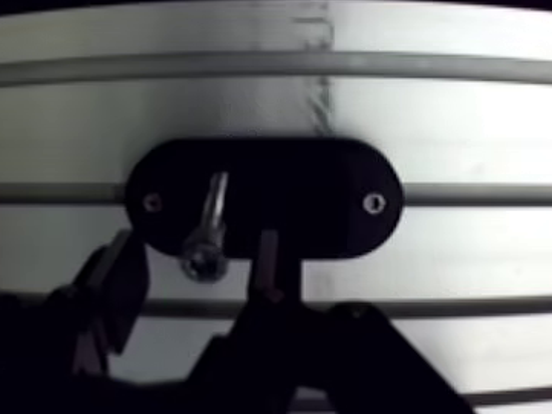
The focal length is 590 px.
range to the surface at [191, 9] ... 205 mm
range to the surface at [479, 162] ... 217 mm
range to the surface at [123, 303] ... 155 mm
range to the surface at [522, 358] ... 244 mm
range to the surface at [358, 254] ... 219 mm
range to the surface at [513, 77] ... 212 mm
